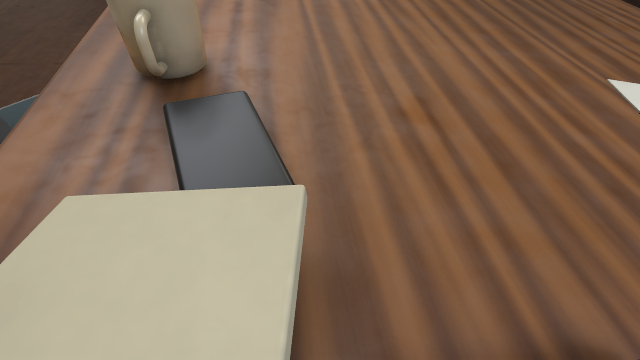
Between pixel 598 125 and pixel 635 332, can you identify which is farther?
pixel 598 125

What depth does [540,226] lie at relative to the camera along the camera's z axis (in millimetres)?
255

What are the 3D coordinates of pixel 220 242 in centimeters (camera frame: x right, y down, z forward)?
(-5.7, 3.6, 16.6)

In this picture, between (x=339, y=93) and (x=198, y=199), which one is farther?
(x=339, y=93)

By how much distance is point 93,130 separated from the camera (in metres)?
0.282

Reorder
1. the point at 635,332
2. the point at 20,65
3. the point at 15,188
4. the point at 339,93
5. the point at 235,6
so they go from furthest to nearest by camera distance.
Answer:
1. the point at 20,65
2. the point at 235,6
3. the point at 339,93
4. the point at 15,188
5. the point at 635,332

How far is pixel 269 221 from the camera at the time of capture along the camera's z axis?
173 mm

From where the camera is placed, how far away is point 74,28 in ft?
6.386

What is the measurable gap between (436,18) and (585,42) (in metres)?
0.290

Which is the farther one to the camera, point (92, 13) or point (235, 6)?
point (92, 13)

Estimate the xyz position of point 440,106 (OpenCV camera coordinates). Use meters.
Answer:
(0.152, -0.093, 0.367)

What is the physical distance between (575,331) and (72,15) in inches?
117.36

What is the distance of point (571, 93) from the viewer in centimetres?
42.1

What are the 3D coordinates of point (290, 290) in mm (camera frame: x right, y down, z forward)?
(-14, 53, 140)

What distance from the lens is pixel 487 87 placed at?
41.0 centimetres

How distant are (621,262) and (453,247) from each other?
0.141 metres

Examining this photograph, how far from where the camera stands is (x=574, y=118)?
377mm

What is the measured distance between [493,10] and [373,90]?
48.5 cm

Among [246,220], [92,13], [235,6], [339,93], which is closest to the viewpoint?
[246,220]

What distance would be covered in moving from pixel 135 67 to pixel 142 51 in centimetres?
8.3

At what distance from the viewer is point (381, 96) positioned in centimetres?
36.9

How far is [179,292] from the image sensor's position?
0.145 m

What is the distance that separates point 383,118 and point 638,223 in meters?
0.257
